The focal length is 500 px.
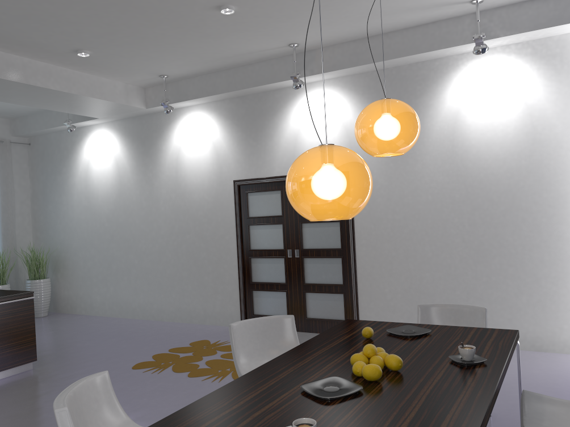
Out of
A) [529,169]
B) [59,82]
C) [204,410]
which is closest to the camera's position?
[204,410]

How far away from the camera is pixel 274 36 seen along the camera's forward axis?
5.50 metres

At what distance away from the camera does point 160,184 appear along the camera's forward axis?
7.69 meters

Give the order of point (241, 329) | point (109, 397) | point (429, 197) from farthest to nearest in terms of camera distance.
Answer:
point (429, 197) > point (241, 329) > point (109, 397)

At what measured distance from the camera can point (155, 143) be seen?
25.3 ft

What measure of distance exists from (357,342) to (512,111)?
11.5ft

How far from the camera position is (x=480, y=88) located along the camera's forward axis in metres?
5.40

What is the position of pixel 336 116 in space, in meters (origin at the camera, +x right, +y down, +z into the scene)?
(0.64, -1.20, 6.23)

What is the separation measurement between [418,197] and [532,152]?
4.11 feet

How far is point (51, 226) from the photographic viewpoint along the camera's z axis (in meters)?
9.00

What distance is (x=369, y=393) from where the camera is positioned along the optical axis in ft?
6.97

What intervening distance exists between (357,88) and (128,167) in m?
3.95

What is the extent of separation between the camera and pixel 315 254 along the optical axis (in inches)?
254

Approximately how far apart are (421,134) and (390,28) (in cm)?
121

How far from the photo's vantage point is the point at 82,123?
8191mm

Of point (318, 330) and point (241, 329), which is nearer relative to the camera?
point (241, 329)

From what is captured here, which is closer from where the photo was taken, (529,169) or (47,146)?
(529,169)

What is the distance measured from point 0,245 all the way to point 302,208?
27.4 ft

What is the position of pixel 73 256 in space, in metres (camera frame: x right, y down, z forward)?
(-3.67, 0.74, 8.72)

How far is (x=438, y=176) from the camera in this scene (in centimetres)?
564

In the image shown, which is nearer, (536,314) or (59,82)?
(536,314)

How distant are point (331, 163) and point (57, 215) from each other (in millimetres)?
8156

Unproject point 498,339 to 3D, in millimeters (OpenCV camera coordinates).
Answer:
(1218, 718, 2867)
